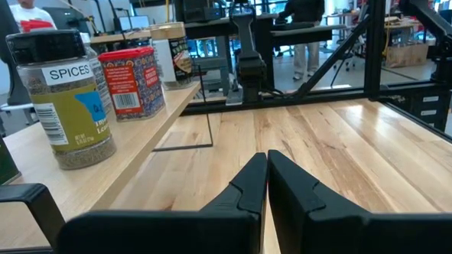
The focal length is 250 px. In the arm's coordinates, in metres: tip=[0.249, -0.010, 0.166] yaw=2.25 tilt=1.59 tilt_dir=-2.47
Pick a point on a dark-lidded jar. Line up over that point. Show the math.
Dark-lidded jar: at (66, 100)
Going straight down, the gripper lands: below the picture
Offset right in the picture ~ -0.150 m
Offset up in the picture ~ 0.089 m
Picture right, in the arm's axes = (cos(yaw), sin(yaw)) = (cos(2.25), sin(2.25)) = (-0.628, 0.778)
Picture up, in the arm's axes = (-sin(yaw), cos(yaw)) = (-0.778, -0.628)
Move = offset right * picture right + offset up * picture up = -0.150 * (-0.628, 0.778) + 0.089 * (-0.778, -0.628) = (0.025, -0.173) m
Target = tip + move = (0.249, -0.010) + (0.025, -0.173) = (0.274, -0.183) m
Distance to move = sqrt(0.025**2 + (-0.173)**2) = 0.175 m
Lined up to begin with (within 0.02 m)? 0.175 >= 0.02, so no
